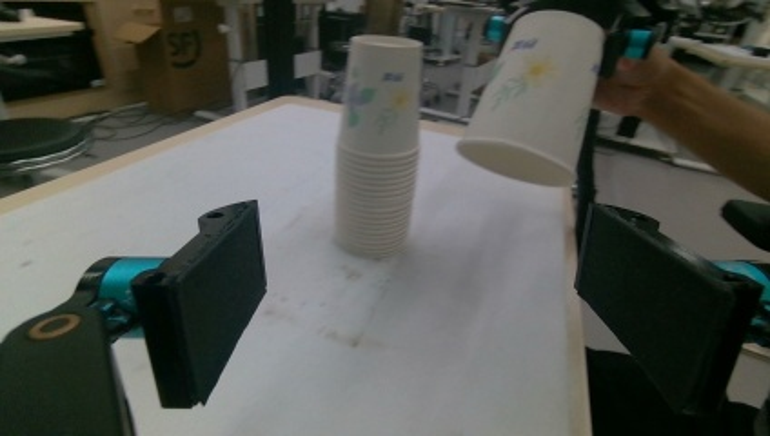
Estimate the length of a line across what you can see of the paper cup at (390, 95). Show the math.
Physical span ≈ 5.6 cm
Edge pixels: (346, 91), (418, 98)
Apparent span = sqrt((418 - 346)^2 + (98 - 91)^2) = 72 px
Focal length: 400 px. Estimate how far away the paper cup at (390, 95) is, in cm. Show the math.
Distance from the camera = focal length * physical span / apparent span = 400 * 5.6 / 72 = 31.1 cm
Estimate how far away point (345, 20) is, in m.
3.430
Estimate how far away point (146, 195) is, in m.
0.421
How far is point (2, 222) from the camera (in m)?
0.353
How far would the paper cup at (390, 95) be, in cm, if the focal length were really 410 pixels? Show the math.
Distance from the camera = focal length * physical span / apparent span = 410 * 5.6 / 72 = 31.9 cm
